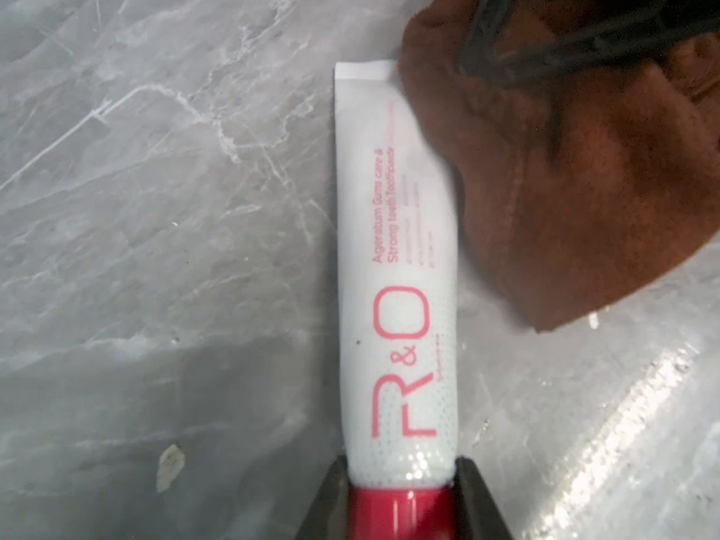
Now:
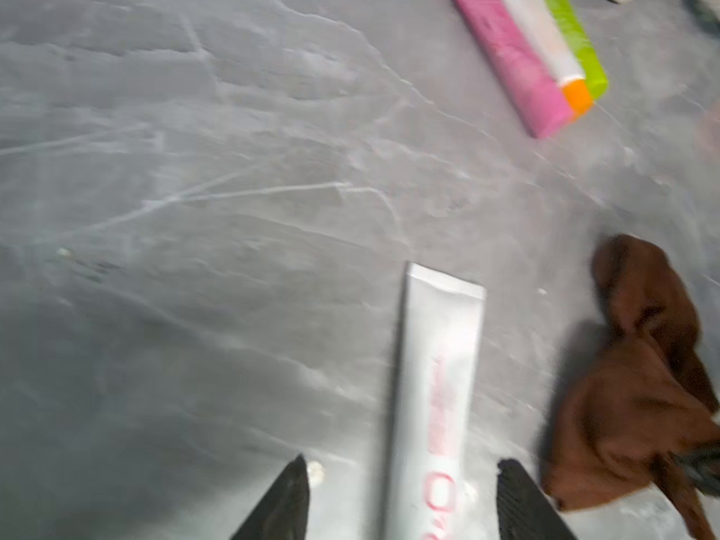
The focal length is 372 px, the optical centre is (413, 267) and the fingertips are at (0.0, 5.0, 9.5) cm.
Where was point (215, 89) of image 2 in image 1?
out of view
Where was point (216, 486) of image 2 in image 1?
[57, 527]
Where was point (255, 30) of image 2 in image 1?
out of view
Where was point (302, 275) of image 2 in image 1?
[85, 238]
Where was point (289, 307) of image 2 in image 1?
[80, 283]
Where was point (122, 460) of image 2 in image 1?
out of view
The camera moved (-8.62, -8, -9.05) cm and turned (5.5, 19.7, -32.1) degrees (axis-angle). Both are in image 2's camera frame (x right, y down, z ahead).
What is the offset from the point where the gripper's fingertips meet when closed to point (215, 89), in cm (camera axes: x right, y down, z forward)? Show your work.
In image 1: out of view, so can't triangulate
Estimated depth ≈ 19.2 cm
Right of the camera ≈ -10.2 cm
Down from the camera ≈ -8.6 cm
Offset = (right, down, depth) − fingertips = (-10.2, -8.6, 19.2) − (0.0, 5.0, 9.5) = (-10.2, -13.6, 9.7) cm
If I closed now, would that point be between the fingertips? no
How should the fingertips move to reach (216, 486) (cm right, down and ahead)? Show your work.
In image 1: (57, 527)
Lens distortion: small
Corrected for the turn = (57, 527) rotated by (-5.5, -19.7, 32.1) degrees = (-607, 319)
Disparity in x = -607 − 216 = -823 px
Pixels from centre = -607 − 413 = -1020 px
Depth = (focal length × move right − pixels from centre × move ahead) ÷ disparity = (372 × (-8.62) − (-1020) × (-9.05)) ÷ (-823) = (-3206.64 − 9231) ÷ (-823) = -12437.64 ÷ (-823) = 15.1 cm
Right of the camera ≈ -8.0 cm
Down from the camera ≈ 8.3 cm
Offset = (right, down, depth) − fingertips = (-8.0, 8.3, 15.1) − (0.0, 5.0, 9.5) = (-8.0, 3.3, 5.6) cm
If I closed now, would that point be between the fingertips? no
